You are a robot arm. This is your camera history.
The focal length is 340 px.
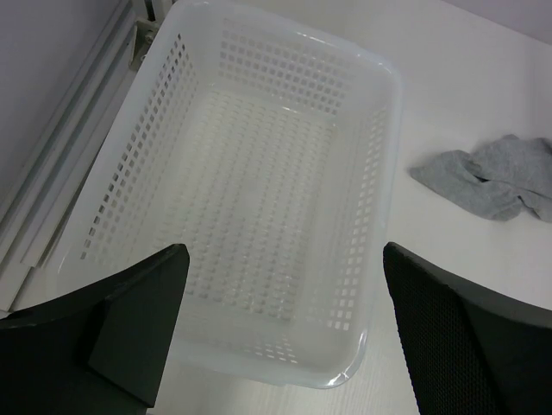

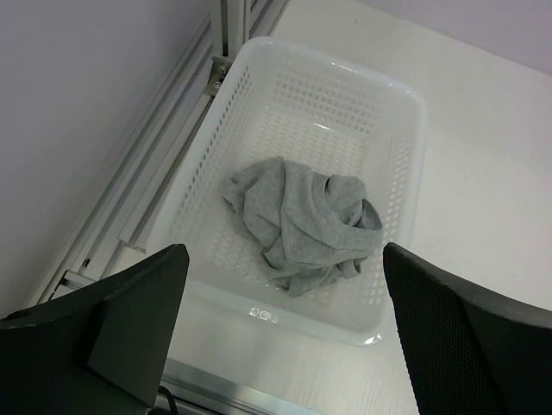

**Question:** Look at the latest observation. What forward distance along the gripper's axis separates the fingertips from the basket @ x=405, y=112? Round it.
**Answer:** 32 cm.

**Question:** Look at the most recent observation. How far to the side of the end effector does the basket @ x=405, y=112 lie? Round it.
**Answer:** Right by 17 cm.

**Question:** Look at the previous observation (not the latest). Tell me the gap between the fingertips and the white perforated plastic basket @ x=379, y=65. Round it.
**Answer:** 31 cm.

